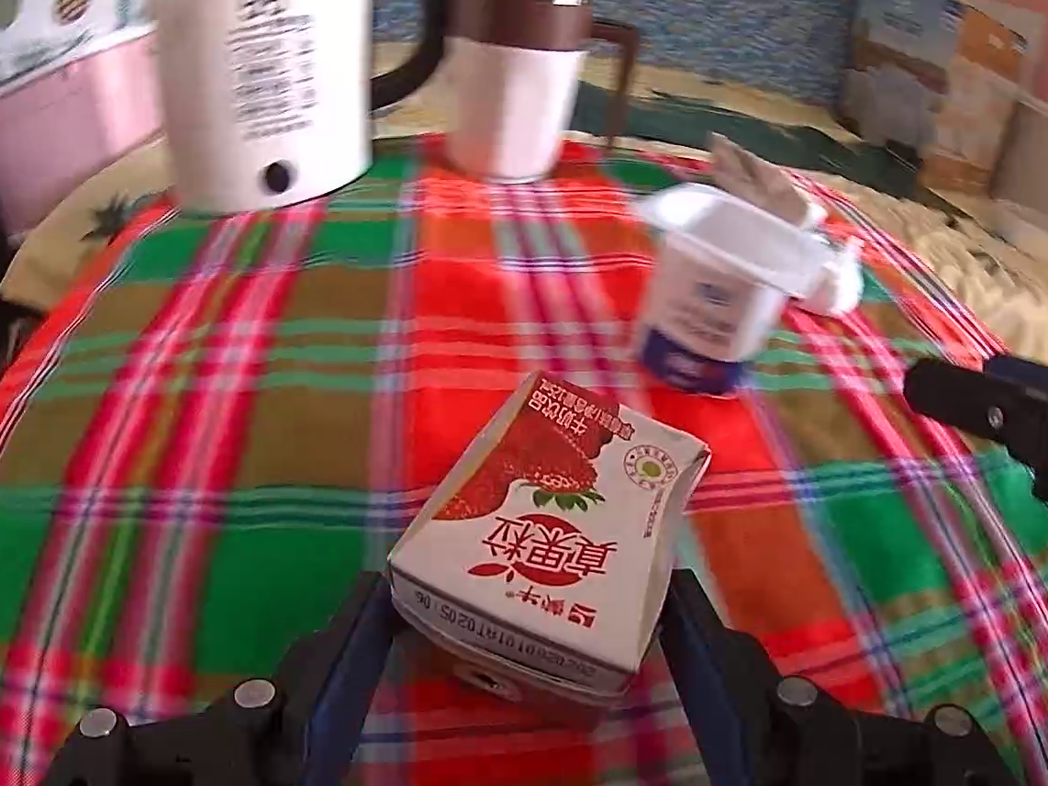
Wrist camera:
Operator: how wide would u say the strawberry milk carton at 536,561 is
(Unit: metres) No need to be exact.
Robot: Roughly 0.05m
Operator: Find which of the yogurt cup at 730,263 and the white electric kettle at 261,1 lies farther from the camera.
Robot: The white electric kettle
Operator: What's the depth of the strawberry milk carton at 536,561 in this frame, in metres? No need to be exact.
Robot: Roughly 0.11m
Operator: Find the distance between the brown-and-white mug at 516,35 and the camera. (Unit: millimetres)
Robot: Roughly 265mm
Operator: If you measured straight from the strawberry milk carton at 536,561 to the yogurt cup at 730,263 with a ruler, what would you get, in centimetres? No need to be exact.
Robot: Roughly 11cm
